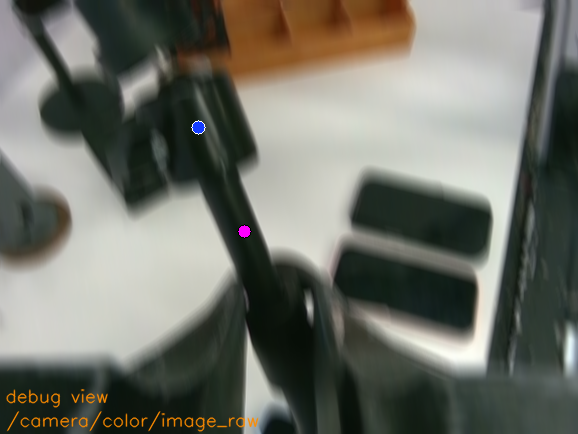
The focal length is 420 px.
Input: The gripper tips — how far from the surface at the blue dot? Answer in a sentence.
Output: The distance separating the surface at the blue dot from the fingertips is 6.6 cm.
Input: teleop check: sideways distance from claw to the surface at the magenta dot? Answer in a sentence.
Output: Taken left-right from the claw, the surface at the magenta dot is located 1.0 cm to the left.
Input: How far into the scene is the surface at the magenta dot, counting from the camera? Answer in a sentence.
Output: The camera is separated from the surface at the magenta dot by 11.8 cm.
